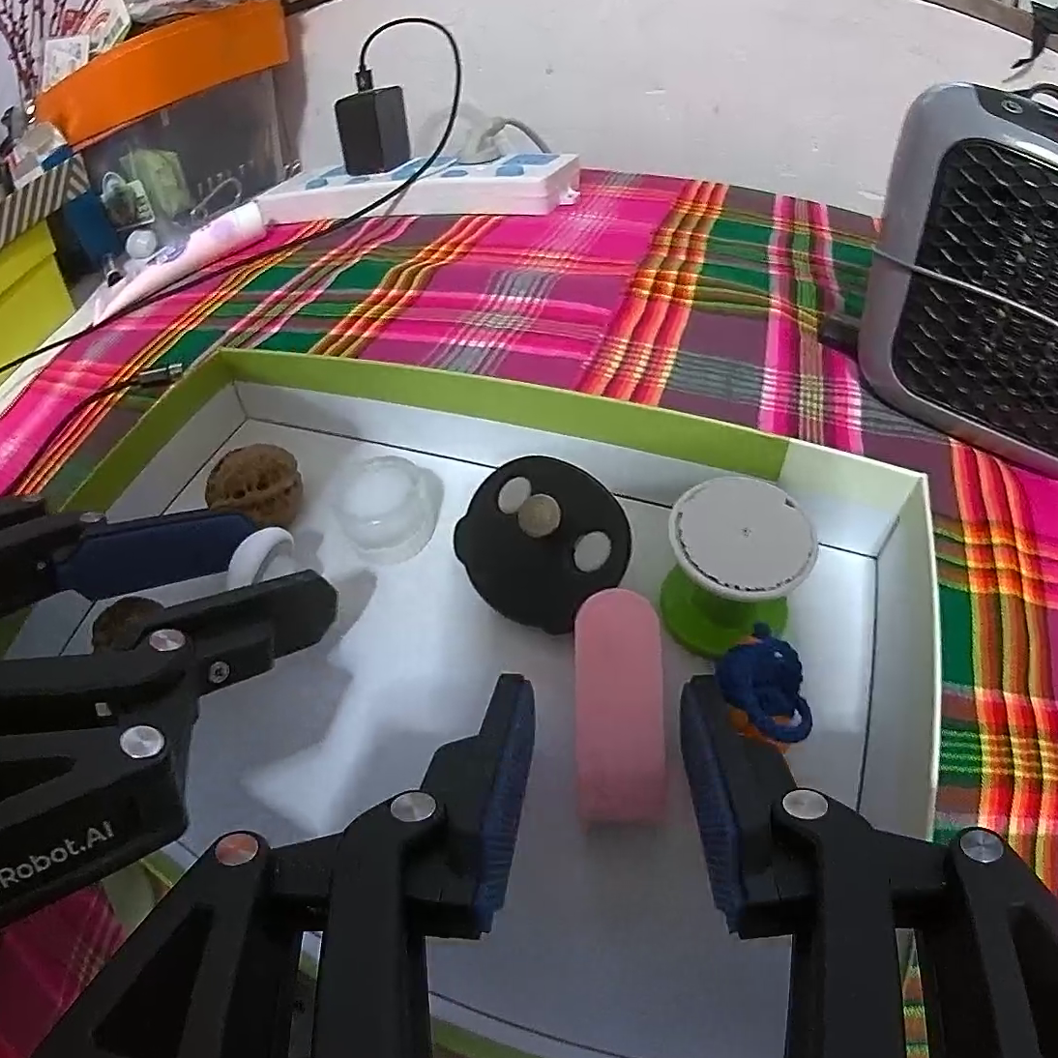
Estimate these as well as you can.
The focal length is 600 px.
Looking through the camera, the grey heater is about 13.3 centimeters away.
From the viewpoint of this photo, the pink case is 11.7 centimeters away.
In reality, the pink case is 1.7 centimeters wide.
